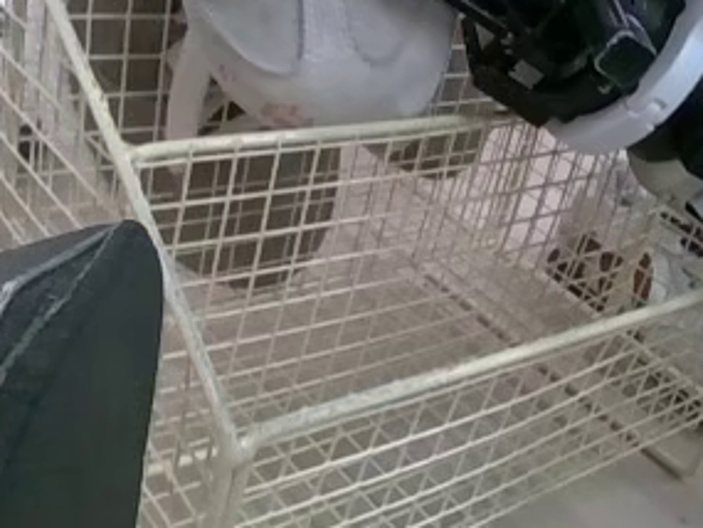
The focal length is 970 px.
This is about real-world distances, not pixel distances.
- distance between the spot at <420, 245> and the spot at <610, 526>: 17.2 centimetres
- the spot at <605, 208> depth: 42.9 centimetres
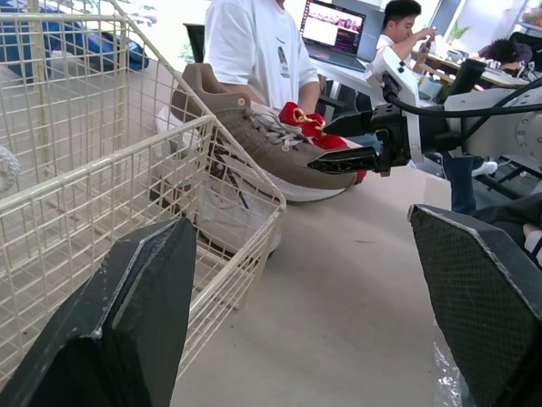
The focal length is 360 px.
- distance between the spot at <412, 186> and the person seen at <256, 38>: 64.5 centimetres
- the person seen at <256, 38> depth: 99.5 centimetres
